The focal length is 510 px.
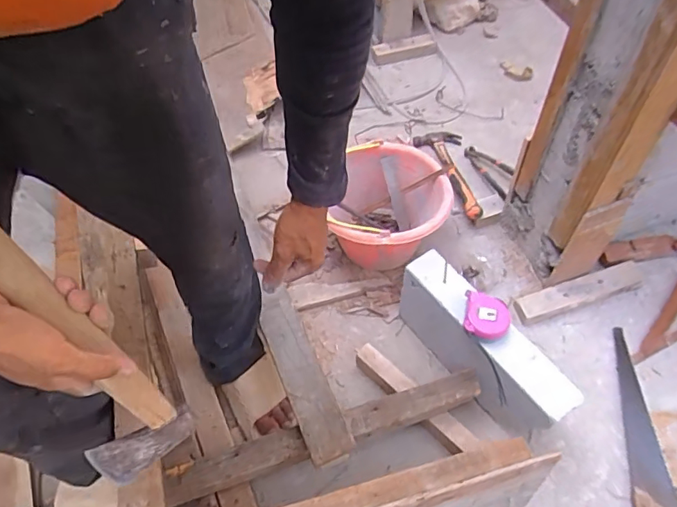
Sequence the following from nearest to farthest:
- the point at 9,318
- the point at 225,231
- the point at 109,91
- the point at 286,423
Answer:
the point at 9,318
the point at 109,91
the point at 225,231
the point at 286,423

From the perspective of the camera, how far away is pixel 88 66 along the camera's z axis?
1.629 ft

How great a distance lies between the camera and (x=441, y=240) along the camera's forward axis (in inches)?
51.48

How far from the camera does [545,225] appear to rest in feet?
3.672

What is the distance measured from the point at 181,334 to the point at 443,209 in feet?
2.049

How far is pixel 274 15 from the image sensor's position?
0.486 m

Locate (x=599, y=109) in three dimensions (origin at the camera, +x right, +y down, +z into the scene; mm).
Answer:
(442, -243, 854)

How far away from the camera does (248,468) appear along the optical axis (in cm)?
85.9

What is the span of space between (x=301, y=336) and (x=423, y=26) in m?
1.242

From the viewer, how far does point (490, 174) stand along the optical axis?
138.0 centimetres

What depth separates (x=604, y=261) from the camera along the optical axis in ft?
4.084

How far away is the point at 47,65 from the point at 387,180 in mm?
830

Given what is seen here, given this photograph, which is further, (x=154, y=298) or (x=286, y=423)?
(x=154, y=298)

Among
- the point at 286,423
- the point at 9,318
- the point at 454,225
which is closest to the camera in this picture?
the point at 9,318

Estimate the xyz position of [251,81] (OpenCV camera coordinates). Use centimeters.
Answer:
(-26.2, -52.4, 156.1)

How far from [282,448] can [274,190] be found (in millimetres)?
776

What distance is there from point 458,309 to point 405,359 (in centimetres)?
24.4

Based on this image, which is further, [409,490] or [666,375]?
[666,375]

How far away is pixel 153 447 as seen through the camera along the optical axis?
19.96 inches

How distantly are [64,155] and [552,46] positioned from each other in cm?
161.8

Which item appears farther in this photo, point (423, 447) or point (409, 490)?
point (423, 447)

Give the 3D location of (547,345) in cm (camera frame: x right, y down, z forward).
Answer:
(46.2, 20.2, 111.5)

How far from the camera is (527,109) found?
1.575 metres
